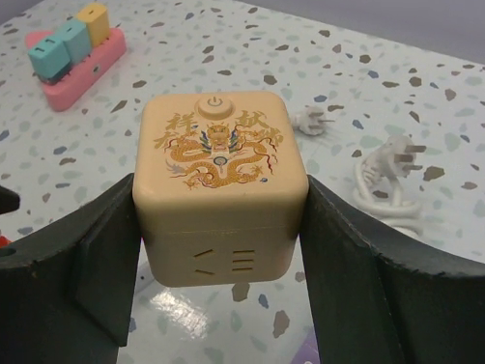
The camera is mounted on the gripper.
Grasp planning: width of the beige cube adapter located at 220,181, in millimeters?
54 millimeters
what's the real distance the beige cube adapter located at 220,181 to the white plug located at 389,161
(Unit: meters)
0.238 meters
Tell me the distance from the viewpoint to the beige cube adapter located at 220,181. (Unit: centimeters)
11.7 centimeters
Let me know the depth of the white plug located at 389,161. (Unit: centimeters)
31.2 centimeters
